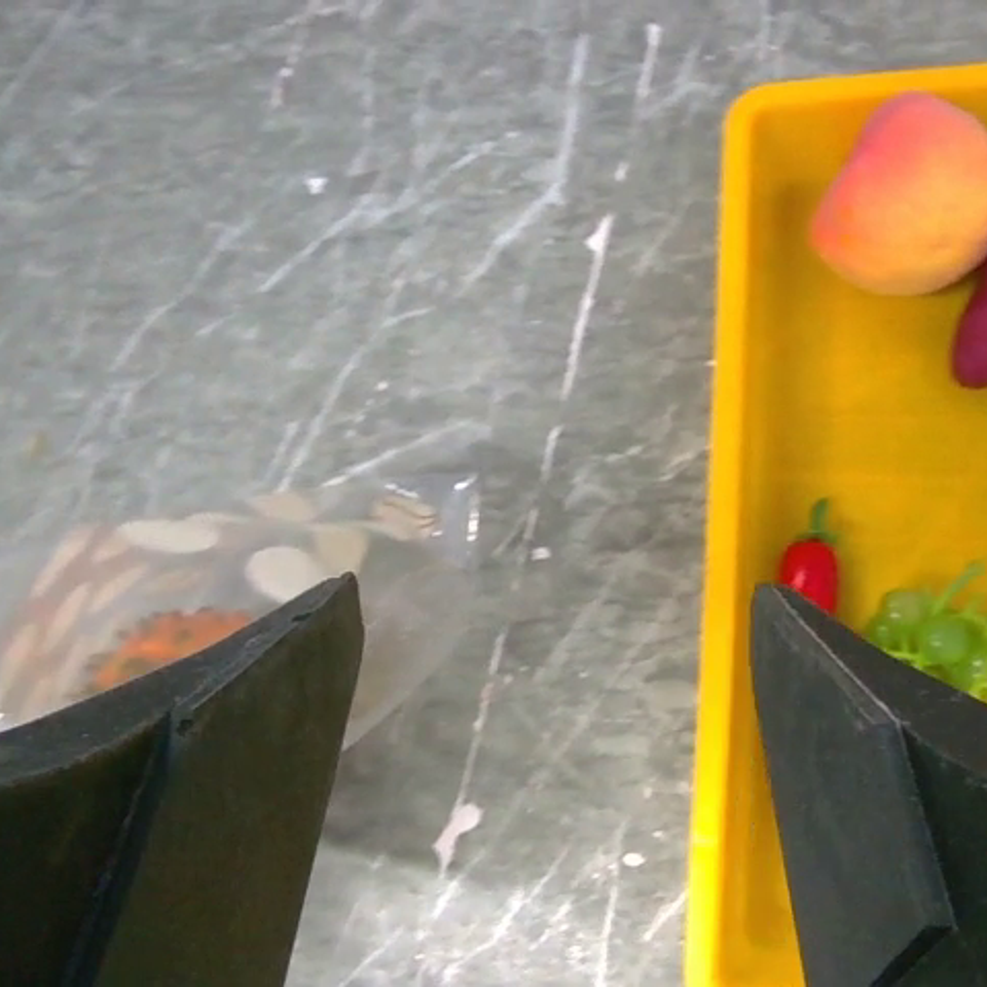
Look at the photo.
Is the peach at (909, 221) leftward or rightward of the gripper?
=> Right
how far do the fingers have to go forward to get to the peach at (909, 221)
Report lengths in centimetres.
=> 21.5 cm
